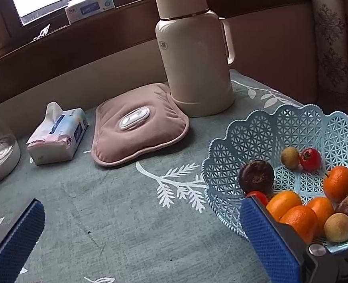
If you measured straight from the tissue pack at (57, 137) to pixel (317, 56) with a ruler, what would you get?
1: 47.7 cm 2: 98.3 cm
2
Which of these is closer to the viewer: pixel (152, 274) or the green leaf-print cloth at (105, 225)?
1: the green leaf-print cloth at (105, 225) 2: pixel (152, 274)
2
The tissue pack at (57, 137) and pixel (84, 77): which is further from the camera?
1: the tissue pack at (57, 137) 2: pixel (84, 77)
2
Tell me if the cream thermos at (193, 46) is nearer to the camera than 22 cm.
1: Yes 2: No
2
distance camera pixel (317, 56)
1: 45.5 cm 2: 13.1 cm 3: 84.9 cm 4: 24.4 cm
3
Along the viewing direction, how far away is pixel (72, 168)?
1: 40.0 cm 2: 402.3 cm 3: 186.3 cm 4: 86.3 cm
1
Range to pixel (179, 53)?
1: 16.5 cm 2: 40.2 cm 3: 10.5 cm 4: 25.7 cm
2
What is the depth value of pixel (298, 126)?
1: 6.4 cm 2: 30.7 cm 3: 14.0 cm
2
